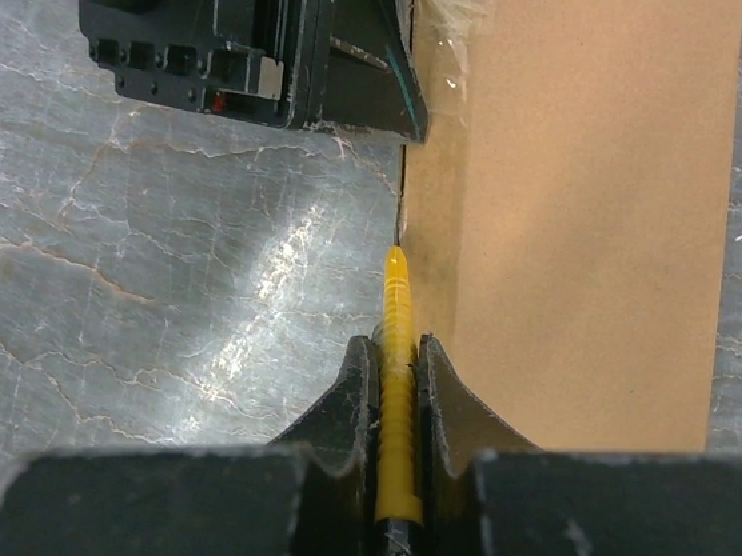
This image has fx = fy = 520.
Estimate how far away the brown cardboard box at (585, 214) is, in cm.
22.0
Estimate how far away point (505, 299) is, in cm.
22.3
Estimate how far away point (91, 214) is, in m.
0.248
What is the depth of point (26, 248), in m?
0.250
